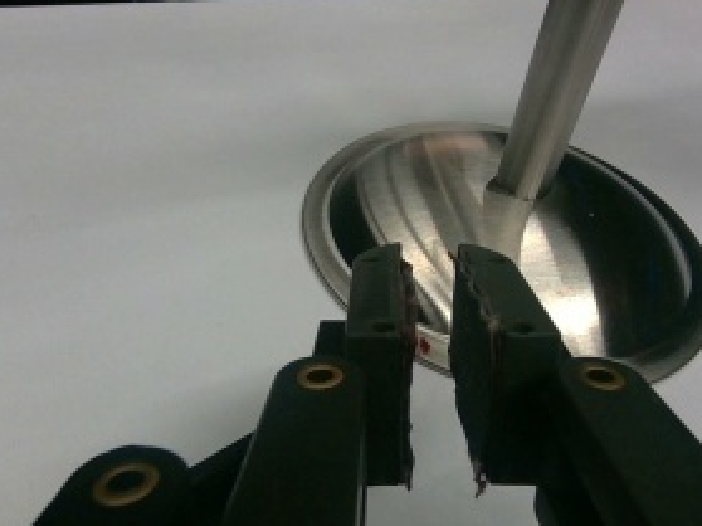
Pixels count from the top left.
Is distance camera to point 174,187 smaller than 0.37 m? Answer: Yes.
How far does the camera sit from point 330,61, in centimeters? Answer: 29.1 cm.
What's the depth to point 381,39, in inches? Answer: 12.7 in.
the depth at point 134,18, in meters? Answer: 0.308 m.
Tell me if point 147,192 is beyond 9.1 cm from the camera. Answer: Yes.
